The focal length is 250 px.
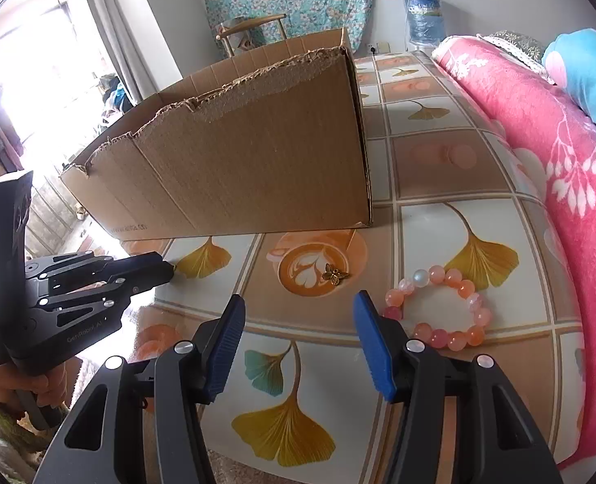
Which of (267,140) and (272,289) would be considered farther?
(272,289)

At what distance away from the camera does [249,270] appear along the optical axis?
0.549 ft

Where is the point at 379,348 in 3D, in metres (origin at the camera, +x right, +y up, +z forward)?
(0.028, -0.037, 0.078)

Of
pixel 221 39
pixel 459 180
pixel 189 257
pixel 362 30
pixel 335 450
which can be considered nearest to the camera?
pixel 335 450

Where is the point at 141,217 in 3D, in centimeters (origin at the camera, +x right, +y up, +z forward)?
(-14.1, 2.2, 19.3)

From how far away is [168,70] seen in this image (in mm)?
1185

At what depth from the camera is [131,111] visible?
0.256 metres

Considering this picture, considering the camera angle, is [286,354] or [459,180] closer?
[286,354]

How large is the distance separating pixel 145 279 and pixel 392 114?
297mm

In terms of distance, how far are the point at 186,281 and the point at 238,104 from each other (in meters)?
0.134

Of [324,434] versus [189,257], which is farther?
[189,257]

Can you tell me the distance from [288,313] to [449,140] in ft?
0.664

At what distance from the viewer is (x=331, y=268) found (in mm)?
149

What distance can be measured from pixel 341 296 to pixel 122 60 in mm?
1878

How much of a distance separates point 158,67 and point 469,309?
187.3 cm

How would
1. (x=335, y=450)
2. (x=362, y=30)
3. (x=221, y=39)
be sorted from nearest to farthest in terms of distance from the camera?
(x=335, y=450)
(x=221, y=39)
(x=362, y=30)

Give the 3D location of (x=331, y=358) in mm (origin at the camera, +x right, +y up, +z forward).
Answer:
(17, -59, 116)

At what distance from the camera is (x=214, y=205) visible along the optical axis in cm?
16.6

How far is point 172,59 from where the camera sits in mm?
1115

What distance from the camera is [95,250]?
0.258m

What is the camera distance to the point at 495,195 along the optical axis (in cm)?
13.5

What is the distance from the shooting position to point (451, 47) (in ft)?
1.218

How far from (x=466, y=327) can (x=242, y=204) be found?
15.1cm
